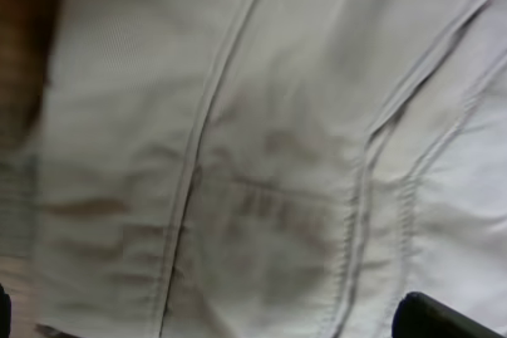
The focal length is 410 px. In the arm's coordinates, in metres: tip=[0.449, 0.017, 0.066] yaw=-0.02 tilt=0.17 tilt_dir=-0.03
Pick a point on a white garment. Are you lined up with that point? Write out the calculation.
White garment: pixel (321, 152)
Spot straight below the gripper: (189, 254)
Offset right in the picture ≈ 0.039 m
Offset up in the picture ≈ 0.025 m
Picture right, in the arm's axes = (cos(yaw), sin(yaw)) = (cos(-0.02), sin(-0.02)) = (1.000, -0.020)
Picture up, in the arm's axes = (-sin(yaw), cos(yaw)) = (0.020, 1.000)
Move = offset right × picture right + offset up × picture up = 0.039 × (1.000, -0.020) + 0.025 × (0.020, 1.000) = (0.040, 0.024) m
New position = tip + move = (0.449, 0.017) + (0.040, 0.024) = (0.489, 0.041) m
Length of the move = √(0.040² + 0.024²) = 0.047 m
Lined up (within 0.02 m)? 0.047 ≥ 0.02, so no
